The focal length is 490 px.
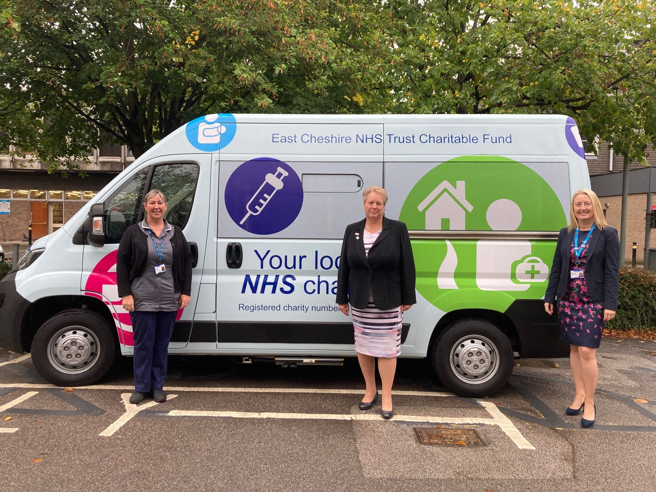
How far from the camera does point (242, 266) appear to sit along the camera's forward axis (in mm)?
4441

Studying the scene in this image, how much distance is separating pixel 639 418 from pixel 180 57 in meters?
6.83

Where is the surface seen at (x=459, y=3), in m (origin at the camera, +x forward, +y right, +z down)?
(9.43, 2.56, -4.71)

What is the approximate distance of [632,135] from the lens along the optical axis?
888 cm

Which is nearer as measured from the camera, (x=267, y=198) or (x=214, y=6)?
(x=267, y=198)

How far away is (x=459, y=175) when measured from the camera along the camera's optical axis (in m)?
4.38

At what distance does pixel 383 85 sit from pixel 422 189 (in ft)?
17.4

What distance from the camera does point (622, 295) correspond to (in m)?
7.75

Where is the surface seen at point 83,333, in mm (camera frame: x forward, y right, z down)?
(4551, -2293, 822)

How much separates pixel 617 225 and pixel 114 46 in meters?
23.2

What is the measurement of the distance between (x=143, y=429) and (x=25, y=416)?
3.47 feet

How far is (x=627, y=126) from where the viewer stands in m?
8.66

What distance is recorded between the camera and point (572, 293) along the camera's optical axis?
3.97 m

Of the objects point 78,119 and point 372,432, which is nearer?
point 372,432

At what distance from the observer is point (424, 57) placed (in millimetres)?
8617

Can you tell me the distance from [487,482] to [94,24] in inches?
305

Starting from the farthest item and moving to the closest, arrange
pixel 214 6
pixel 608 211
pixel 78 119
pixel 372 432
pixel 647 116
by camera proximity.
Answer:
pixel 608 211
pixel 78 119
pixel 647 116
pixel 214 6
pixel 372 432

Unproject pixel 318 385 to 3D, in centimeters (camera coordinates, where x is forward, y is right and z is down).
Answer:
(487, -9, 140)

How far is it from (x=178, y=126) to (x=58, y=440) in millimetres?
7054

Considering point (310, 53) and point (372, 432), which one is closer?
point (372, 432)

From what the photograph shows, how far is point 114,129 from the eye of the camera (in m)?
10.6

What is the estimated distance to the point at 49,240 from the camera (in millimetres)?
4469

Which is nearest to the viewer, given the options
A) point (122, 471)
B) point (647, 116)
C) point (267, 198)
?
point (122, 471)
